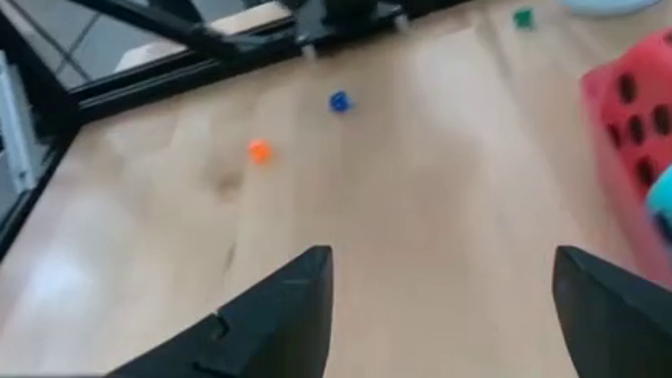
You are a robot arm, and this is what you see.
- Answer this for the image: point [77, 295] closer to the camera than point [656, 266]? Answer yes or no.
- no
- Answer this for the image: point [97, 240] closer to the camera than point [71, 90]? Answer yes or no.
- yes
- Answer this for the image: point [127, 139] closer to the camera than point [296, 209]? Answer yes or no.
- no
